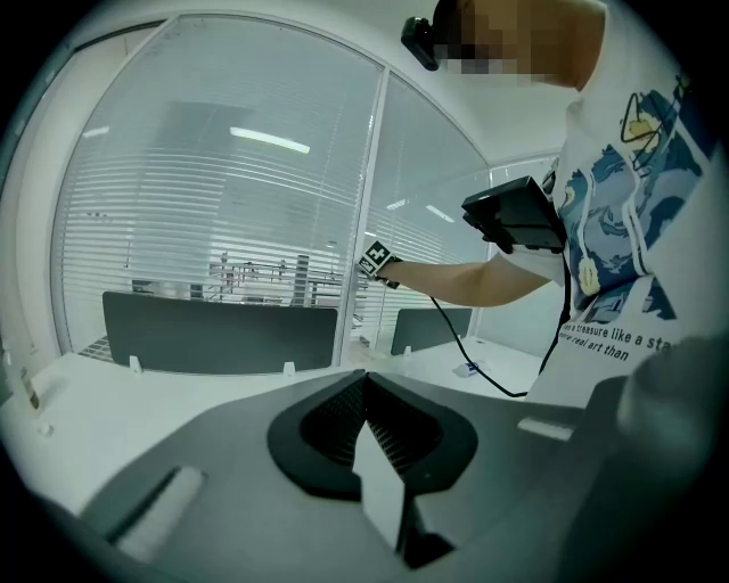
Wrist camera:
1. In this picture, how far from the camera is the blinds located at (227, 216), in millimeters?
415
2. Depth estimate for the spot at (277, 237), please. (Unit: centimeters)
50.6
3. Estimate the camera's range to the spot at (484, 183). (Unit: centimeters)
115.8
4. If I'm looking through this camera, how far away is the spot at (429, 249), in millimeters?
869
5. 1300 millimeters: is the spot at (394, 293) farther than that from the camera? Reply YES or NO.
NO
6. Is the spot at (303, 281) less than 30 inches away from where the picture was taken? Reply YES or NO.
YES
